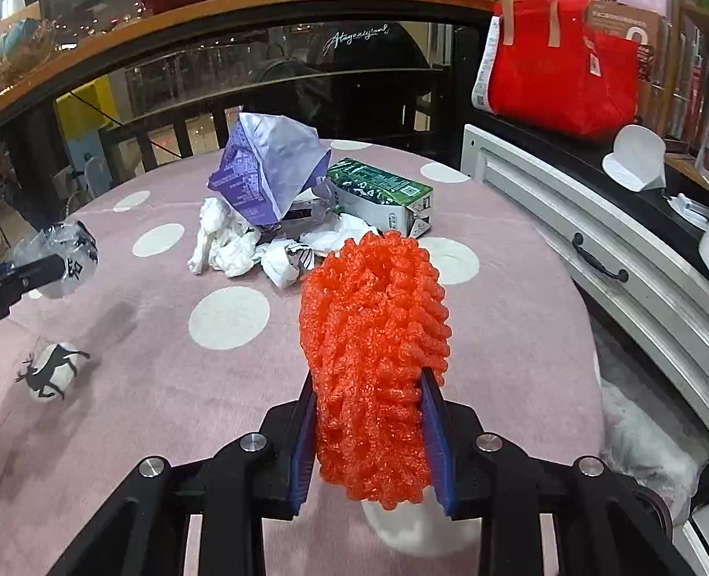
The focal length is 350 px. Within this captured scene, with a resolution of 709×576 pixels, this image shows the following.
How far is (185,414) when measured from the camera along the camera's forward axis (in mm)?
196

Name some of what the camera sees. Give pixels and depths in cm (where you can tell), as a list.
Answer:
- glass [357,37]
- purple bag [270,171]: 24.0 cm

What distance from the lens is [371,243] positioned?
0.414 ft

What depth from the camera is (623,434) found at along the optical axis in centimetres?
37.1

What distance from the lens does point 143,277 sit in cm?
31.1

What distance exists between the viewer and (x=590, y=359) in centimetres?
20.6

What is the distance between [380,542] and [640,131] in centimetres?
54.4

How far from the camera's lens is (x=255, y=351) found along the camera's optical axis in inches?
9.23

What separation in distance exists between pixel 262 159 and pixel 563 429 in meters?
0.274

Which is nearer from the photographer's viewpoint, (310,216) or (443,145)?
(310,216)

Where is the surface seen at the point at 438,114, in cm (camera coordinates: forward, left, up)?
(122.5, -32.5, 69.5)

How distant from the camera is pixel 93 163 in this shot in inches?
27.37

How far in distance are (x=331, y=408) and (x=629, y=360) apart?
63.8cm

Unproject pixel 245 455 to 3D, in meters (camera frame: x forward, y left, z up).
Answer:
(0.073, 0.026, -0.040)

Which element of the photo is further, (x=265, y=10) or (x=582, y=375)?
(x=265, y=10)

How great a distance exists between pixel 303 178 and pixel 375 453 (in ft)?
0.687

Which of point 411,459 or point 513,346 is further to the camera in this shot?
point 513,346

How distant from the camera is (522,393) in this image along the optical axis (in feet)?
0.635
